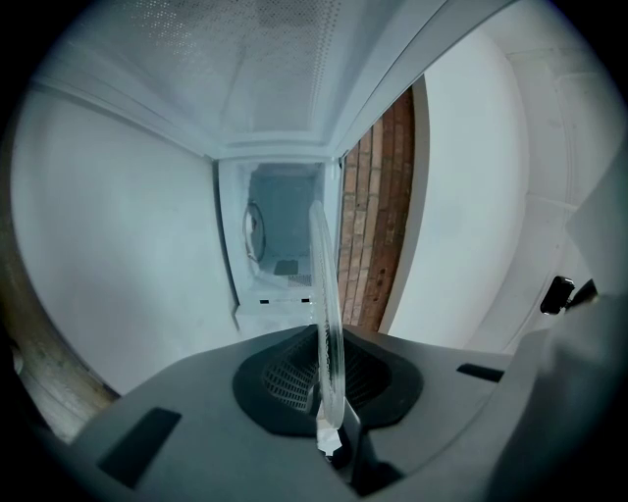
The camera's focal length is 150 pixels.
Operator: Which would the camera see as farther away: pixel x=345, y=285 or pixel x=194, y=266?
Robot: Pixel x=345, y=285
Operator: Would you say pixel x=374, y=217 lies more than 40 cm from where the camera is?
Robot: Yes
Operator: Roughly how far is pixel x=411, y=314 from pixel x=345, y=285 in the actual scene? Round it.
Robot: 46 cm
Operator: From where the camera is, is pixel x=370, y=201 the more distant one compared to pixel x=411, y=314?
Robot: No
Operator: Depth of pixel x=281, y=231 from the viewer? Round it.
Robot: 55 cm
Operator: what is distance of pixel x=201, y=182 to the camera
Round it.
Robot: 23 cm
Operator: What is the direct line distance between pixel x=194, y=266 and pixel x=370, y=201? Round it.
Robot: 68 cm
